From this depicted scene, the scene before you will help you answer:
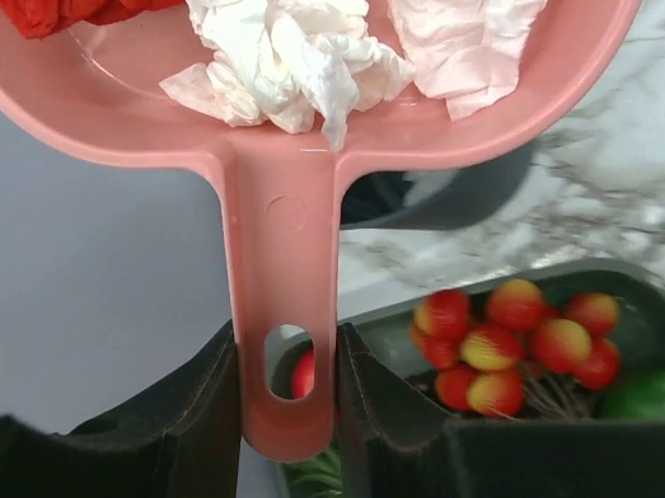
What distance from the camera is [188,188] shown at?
51.3 cm

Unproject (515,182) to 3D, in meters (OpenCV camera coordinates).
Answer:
(0.149, -0.054, 0.413)

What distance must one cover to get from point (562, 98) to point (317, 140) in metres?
0.051

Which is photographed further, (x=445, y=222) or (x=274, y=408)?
(x=445, y=222)

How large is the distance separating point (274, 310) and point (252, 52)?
6.0 cm

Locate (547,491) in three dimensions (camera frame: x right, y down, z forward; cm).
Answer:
(1.3, 1.5, 3.0)

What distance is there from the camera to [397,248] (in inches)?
19.01

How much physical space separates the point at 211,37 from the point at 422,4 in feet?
0.162

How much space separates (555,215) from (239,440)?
14.96 inches

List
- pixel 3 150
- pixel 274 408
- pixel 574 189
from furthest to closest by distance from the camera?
pixel 574 189, pixel 3 150, pixel 274 408

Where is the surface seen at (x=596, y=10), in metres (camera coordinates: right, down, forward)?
(0.053, -0.047, 0.102)

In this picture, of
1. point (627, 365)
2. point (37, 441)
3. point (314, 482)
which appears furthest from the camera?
point (314, 482)

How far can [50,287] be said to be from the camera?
337mm

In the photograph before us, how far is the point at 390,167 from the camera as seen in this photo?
107 millimetres

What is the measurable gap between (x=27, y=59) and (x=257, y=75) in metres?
0.051

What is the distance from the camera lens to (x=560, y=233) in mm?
424

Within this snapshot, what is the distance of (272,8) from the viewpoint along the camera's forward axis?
11.4cm

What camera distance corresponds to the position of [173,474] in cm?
6.6

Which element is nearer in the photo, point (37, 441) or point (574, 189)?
point (37, 441)

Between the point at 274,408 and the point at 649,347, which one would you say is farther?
the point at 649,347

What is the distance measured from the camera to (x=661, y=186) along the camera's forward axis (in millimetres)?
396

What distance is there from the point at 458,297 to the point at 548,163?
0.152 meters

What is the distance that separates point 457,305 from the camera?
14.59 inches
